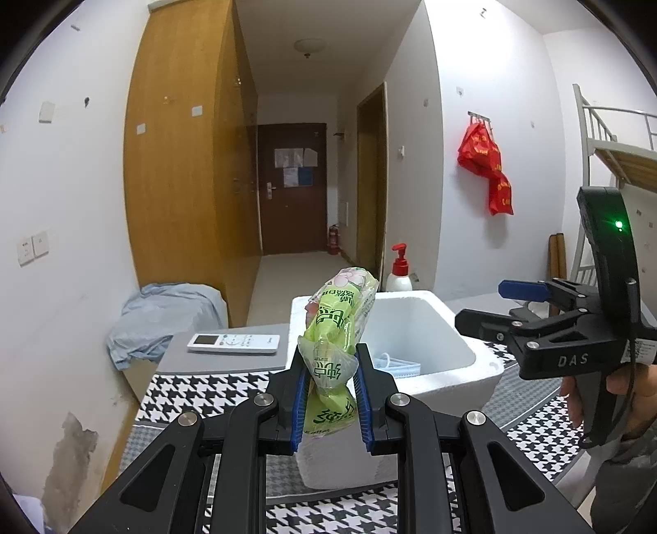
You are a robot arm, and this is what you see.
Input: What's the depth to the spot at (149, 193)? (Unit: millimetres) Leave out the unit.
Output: 1066
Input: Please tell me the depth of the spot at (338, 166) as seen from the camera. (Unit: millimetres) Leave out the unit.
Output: 3514
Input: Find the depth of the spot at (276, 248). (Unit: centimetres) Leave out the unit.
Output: 385.9
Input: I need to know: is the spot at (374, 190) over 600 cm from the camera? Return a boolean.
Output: false
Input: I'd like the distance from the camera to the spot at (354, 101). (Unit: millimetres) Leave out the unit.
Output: 2452
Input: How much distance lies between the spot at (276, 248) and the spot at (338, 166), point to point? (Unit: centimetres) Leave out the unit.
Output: 158.0
